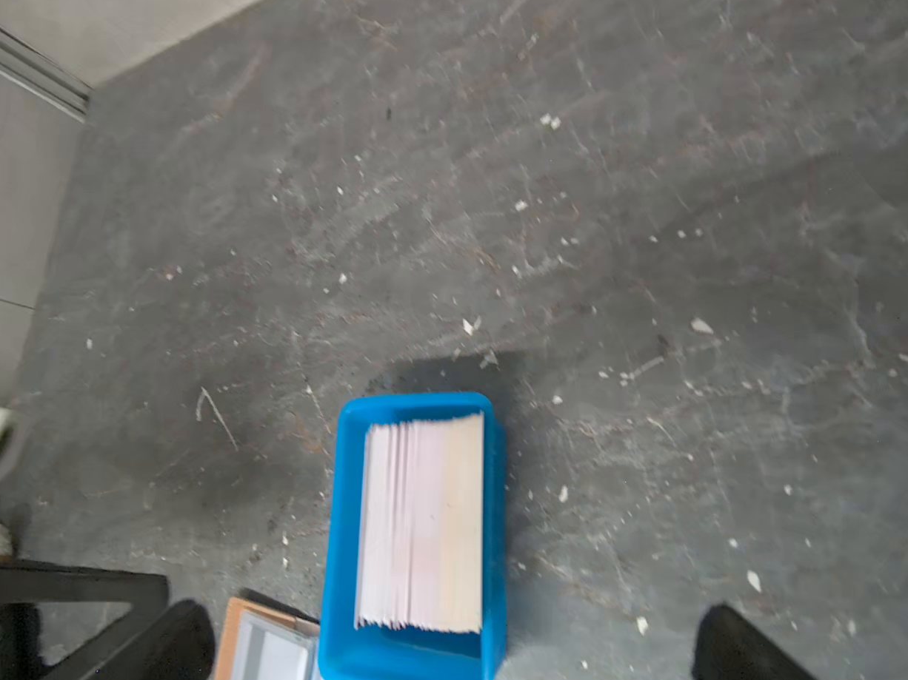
[request] Up or down in my own frame, to aim at the blue tray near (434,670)?
[reply] Down.
[request] Please estimate how far the blue tray lies ahead of the gripper tips along its pointing axis.
[reply] 9.1 centimeters.
[request] With respect to the gripper, is the blue tray located on the left or on the right?
[reply] Left.
